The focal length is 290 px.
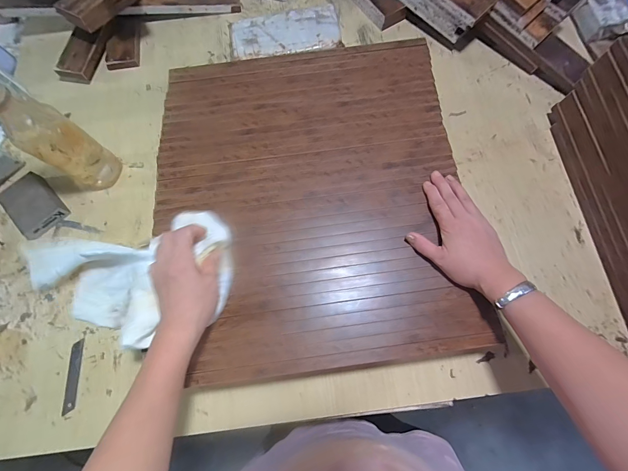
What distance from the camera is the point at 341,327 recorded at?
1.271ft

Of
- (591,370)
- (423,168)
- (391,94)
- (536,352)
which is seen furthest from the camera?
(391,94)

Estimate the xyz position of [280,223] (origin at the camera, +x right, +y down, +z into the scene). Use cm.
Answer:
(-5.0, -1.8, 42.9)

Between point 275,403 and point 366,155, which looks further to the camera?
point 366,155

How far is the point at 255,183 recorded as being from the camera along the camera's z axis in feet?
1.478

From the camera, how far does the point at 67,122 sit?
419mm

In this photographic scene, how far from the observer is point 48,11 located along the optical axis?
0.590 metres

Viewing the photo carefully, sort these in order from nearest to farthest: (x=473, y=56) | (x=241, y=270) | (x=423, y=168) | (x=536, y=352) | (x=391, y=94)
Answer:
(x=536, y=352), (x=241, y=270), (x=423, y=168), (x=391, y=94), (x=473, y=56)

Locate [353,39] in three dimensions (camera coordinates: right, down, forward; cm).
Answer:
(8.4, -41.5, 61.9)

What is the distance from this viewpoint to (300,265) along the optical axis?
16.26 inches

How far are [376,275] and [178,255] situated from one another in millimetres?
257

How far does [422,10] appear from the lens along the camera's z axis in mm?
579

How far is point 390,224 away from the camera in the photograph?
42.7 centimetres

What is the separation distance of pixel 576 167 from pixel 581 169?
0.033 ft

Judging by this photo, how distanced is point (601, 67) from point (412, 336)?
0.498m

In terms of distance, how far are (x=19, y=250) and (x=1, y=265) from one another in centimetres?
3.5

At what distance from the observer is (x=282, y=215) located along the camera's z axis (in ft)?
1.421

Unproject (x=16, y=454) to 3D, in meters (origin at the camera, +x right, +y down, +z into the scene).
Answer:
(-0.413, 0.305, 0.403)

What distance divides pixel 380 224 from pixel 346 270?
3.37 inches

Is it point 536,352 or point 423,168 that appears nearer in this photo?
point 536,352

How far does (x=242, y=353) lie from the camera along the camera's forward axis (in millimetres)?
374

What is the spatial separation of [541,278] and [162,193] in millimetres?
605
